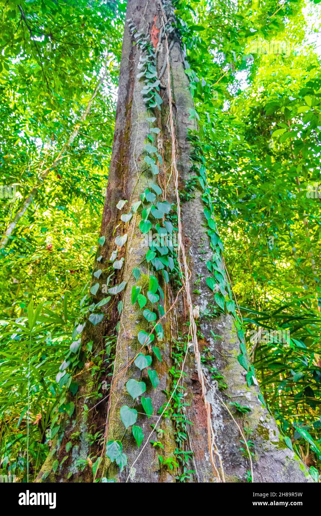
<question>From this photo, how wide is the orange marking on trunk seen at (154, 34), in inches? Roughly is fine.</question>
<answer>4 in</answer>
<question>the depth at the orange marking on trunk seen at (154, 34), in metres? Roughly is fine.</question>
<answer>3.54 m</answer>
